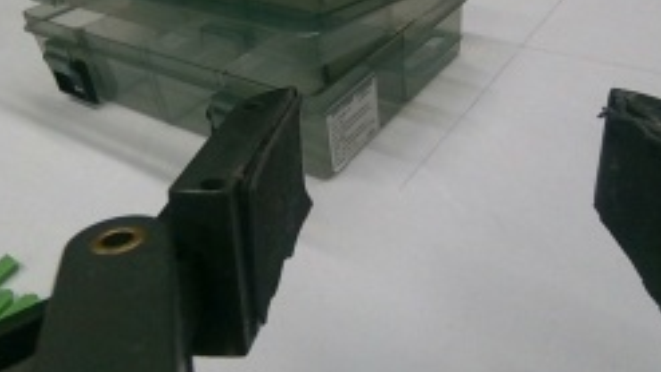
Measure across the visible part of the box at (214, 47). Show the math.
True span ≈ 20.6 cm
Edge pixels: (28, 22), (431, 77)
Apparent span = √((431 − 28)² + (77 − 22)²) = 407 px
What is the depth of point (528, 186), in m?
0.233
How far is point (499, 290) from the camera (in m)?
0.191
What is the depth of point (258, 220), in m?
0.078
